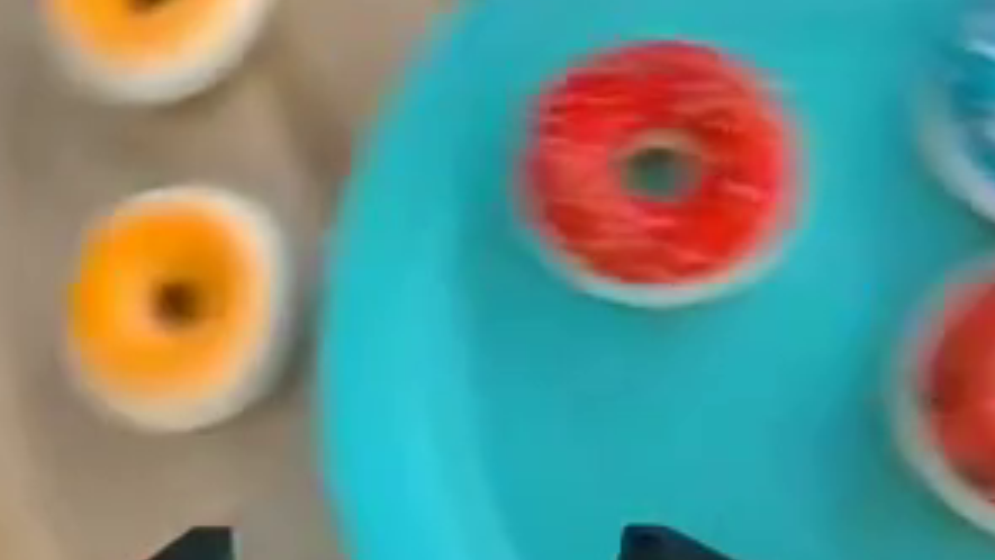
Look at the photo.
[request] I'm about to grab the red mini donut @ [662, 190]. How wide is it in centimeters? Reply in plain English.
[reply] The red mini donut @ [662, 190] has a width of 4.6 cm.
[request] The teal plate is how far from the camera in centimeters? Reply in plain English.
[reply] The z-distance from the camera to the teal plate is 21.2 cm.
